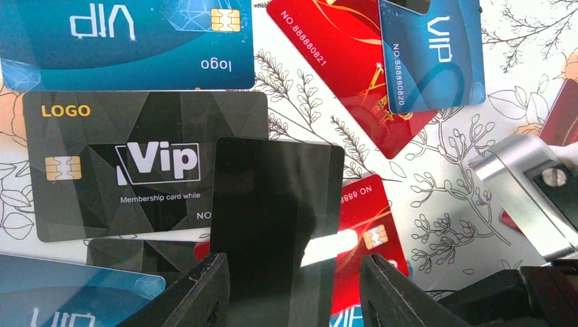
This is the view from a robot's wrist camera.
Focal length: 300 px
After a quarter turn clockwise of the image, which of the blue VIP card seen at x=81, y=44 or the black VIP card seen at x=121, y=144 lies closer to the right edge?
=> The blue VIP card.
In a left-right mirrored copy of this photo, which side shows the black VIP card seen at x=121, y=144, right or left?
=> Right.
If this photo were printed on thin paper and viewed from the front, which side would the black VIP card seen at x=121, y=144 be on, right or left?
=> Left.
